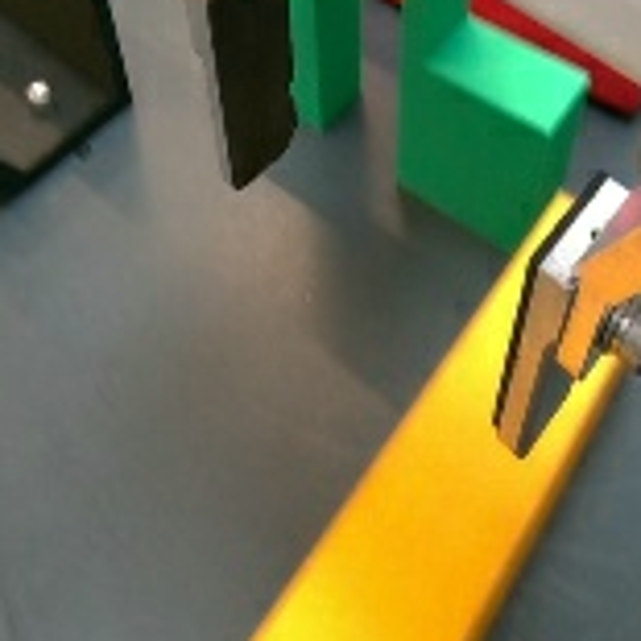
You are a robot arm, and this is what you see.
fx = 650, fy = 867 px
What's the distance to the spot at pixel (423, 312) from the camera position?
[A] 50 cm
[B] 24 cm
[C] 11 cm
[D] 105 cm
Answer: [B] 24 cm
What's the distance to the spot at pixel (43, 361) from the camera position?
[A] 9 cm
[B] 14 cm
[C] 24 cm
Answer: [C] 24 cm
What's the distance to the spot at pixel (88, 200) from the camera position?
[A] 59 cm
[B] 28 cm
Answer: [B] 28 cm
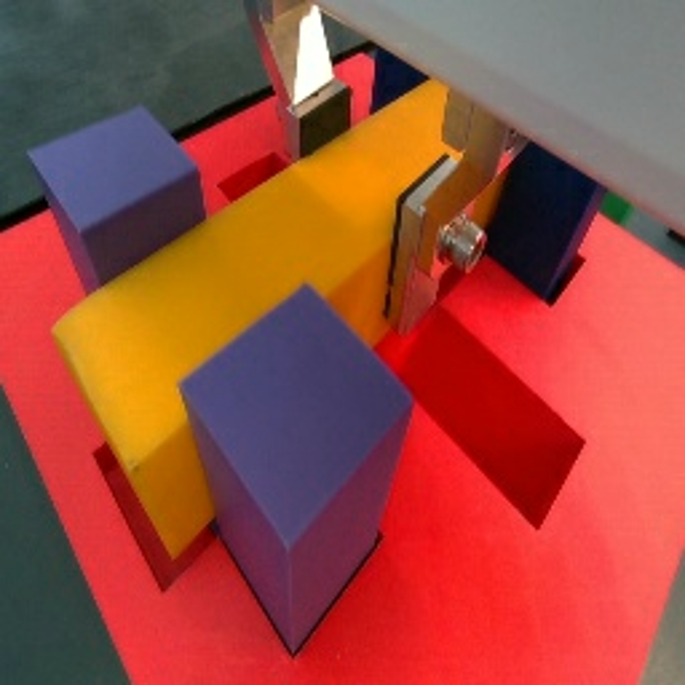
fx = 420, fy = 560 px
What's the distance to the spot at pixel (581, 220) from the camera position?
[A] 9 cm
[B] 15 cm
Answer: [B] 15 cm
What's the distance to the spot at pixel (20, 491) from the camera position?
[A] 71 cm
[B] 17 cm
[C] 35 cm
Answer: [B] 17 cm
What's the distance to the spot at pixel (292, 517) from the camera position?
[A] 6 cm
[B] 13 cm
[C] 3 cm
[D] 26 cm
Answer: [A] 6 cm
